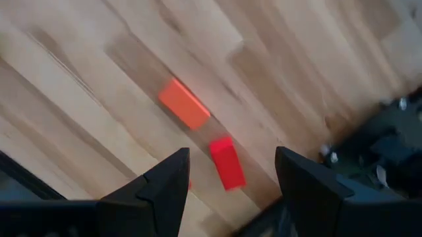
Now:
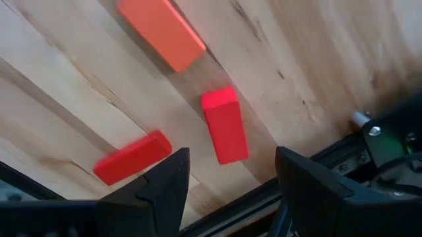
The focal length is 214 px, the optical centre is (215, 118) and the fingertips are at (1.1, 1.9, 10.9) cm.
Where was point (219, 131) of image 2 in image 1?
[223, 167]
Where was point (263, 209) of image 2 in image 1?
[265, 231]
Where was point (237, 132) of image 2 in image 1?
[235, 166]
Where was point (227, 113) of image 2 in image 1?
[227, 154]
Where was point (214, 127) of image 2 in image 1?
[219, 165]
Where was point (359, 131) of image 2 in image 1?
[325, 159]
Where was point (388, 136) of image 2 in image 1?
[345, 160]
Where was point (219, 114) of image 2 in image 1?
[222, 155]
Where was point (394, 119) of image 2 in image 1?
[347, 146]
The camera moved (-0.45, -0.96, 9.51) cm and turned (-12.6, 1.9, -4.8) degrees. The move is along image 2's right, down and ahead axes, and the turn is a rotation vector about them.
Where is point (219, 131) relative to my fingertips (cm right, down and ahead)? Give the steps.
Same point in image 1: (223, 167)
Lens distortion: small
Corrected for the turn = (223, 167) rotated by (12.6, -1.9, 4.8) degrees = (214, 119)
Disparity in y = 119 - 131 = -12 px
Pixels from centre = 119 - 118 = 1 px
Depth = (focal length · move down - pixels from centre · move ahead) / disparity = (214 · (-0.96) - 1 · 9.51) / (-12) = (-205.44 - 9.51) / (-12) = -214.95 / (-12) = 17.9 cm
Right of the camera = (x - centre x) · depth / focal length = (219 - 215) · 17.9 / 214 = 0.3 cm
Down from the camera = (y - centre y) · depth / focal length = (131 - 118) · 17.9 / 214 = 1.1 cm
Offset = (right, down, depth) - fingertips = (0.3, 1.1, 17.9) - (1.1, 1.9, 10.9) = (-0.8, -0.8, 7.0) cm
Would closing now pinch that exact spot? no
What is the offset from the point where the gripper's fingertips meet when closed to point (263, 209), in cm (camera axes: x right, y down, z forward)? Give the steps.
Same point in image 1: (265, 231)
Lens distortion: small
Corrected for the turn = (265, 231) rotated by (12.6, -1.9, 4.8) degrees = (247, 179)
Disparity in y = 179 - 209 = -30 px
Pixels from centre = 179 - 118 = 61 px
Depth = (focal length · move down - pixels from centre · move ahead) / disparity = (214 · (-0.96) - 61 · 9.51) / (-30) = (-205.44 - 580.11) / (-30) = -785.55 / (-30) = 26.2 cm
Right of the camera = (x - centre x) · depth / focal length = (263 - 215) · 26.2 / 214 = 5.9 cm
Down from the camera = (y - centre y) · depth / focal length = (209 - 118) · 26.2 / 214 = 11.1 cm
Offset = (right, down, depth) - fingertips = (5.9, 11.1, 26.2) - (1.1, 1.9, 10.9) = (4.8, 9.2, 15.3) cm
Would closing now pinch that exact spot? no
